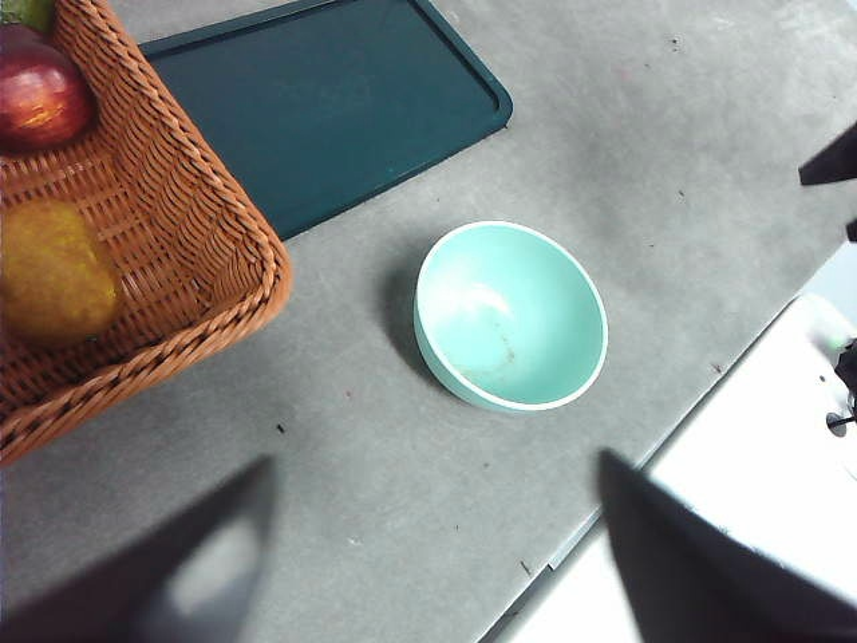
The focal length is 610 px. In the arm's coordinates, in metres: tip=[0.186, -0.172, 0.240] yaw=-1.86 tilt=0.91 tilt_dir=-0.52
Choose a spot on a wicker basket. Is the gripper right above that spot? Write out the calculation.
Wicker basket: pixel (173, 269)
Where the gripper would land: (319, 590)
Error right in the image ≈ -0.099 m
Error up in the image ≈ 0.160 m
Image right, in the arm's axes = (cos(yaw), sin(yaw)) = (cos(-1.86), sin(-1.86)) = (-0.285, -0.958)
Image up, in the arm's axes = (-sin(yaw), cos(yaw)) = (0.958, -0.285)
Move = error right × image right + error up × image up = -0.099 × (-0.285, -0.958) + 0.160 × (0.958, -0.285) = (0.181, 0.049) m
Target = tip + move = (0.186, -0.172) + (0.181, 0.049) = (0.367, -0.123) m
Length of the move = √(0.181² + 0.049²) = 0.188 m
Lined up (within 0.02 m)? 0.188 ≥ 0.02, so no
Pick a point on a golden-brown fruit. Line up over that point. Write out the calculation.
Golden-brown fruit: pixel (54, 276)
Where the gripper would land: (319, 590)
Error right in the image ≈ -0.137 m
Error up in the image ≈ 0.119 m
Image right, in the arm's axes = (cos(yaw), sin(yaw)) = (cos(-1.86), sin(-1.86)) = (-0.285, -0.958)
Image up, in the arm's axes = (-sin(yaw), cos(yaw)) = (0.958, -0.285)
Move = error right × image right + error up × image up = -0.137 × (-0.285, -0.958) + 0.119 × (0.958, -0.285) = (0.153, 0.097) m
Target = tip + move = (0.186, -0.172) + (0.153, 0.097) = (0.339, -0.075) m
Length of the move = √(0.153² + 0.097²) = 0.181 m
Already lined up (within 0.02 m)? 0.181 ≥ 0.02, so no
